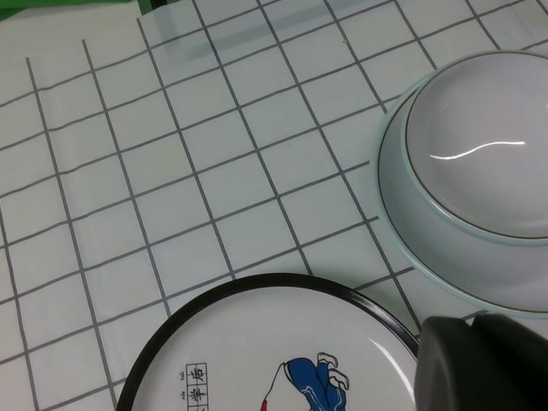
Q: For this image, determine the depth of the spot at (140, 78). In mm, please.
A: 443 millimeters
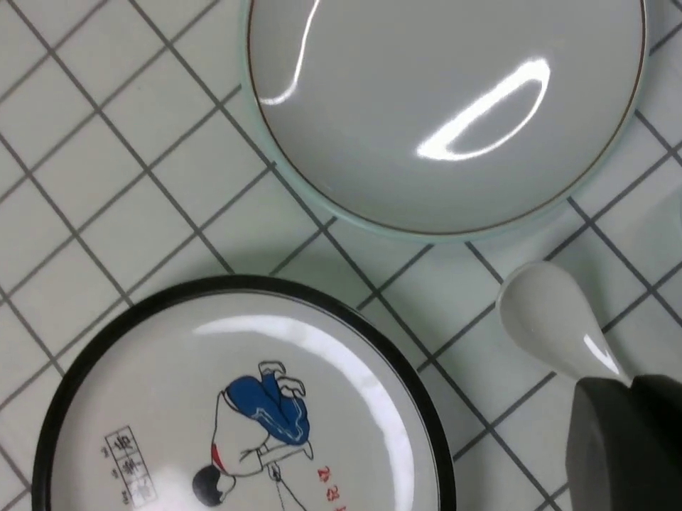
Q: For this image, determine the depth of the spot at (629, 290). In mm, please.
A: 284 millimeters
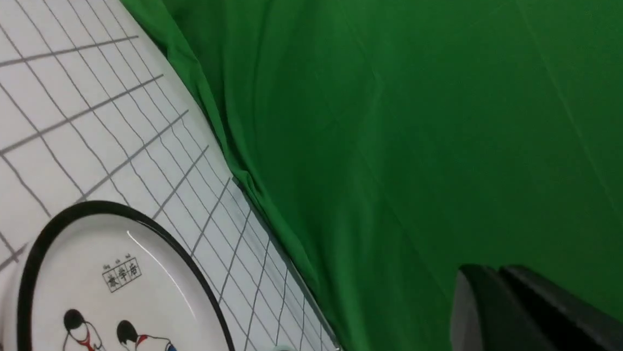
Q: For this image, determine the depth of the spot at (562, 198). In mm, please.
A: 684 millimeters
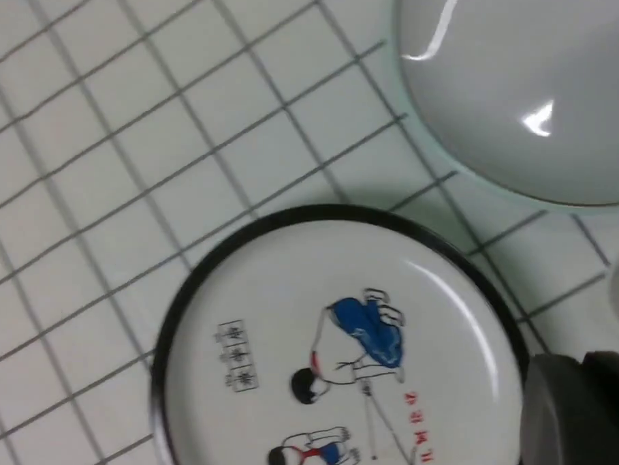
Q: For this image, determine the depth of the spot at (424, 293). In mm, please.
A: 305 millimeters
